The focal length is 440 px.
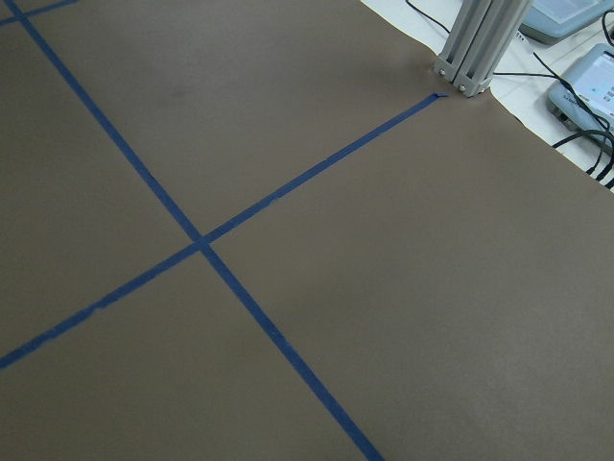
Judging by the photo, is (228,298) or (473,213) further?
(473,213)

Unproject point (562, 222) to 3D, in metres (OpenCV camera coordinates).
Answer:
(0.270, -0.007, 0.471)

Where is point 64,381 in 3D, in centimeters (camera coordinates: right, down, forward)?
(-18.6, 11.7, 33.8)

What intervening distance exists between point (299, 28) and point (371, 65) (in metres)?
0.112

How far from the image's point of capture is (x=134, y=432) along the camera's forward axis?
0.325 metres

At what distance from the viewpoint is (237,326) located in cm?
37.5

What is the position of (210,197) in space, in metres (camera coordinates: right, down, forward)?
(-0.096, -0.031, 0.438)

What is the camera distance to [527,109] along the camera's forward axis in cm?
71.2

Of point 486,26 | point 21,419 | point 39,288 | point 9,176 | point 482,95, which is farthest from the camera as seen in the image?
point 482,95

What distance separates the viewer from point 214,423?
1.098 feet

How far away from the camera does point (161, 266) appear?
0.395m

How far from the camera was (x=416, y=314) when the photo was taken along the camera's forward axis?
1.307 feet

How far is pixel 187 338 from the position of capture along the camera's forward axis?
365 millimetres

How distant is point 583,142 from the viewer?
676 millimetres

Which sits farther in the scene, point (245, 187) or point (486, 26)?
point (486, 26)

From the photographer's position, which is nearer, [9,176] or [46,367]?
[46,367]

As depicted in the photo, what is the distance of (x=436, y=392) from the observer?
1.195ft

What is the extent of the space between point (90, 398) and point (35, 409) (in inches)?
1.52

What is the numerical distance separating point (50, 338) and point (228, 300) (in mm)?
143

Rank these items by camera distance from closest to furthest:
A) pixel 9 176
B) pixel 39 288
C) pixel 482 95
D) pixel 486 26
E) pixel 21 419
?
pixel 21 419
pixel 39 288
pixel 9 176
pixel 486 26
pixel 482 95

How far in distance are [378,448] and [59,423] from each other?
0.779 feet

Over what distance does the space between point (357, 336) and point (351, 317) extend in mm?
17

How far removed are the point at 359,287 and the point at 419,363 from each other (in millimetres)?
82
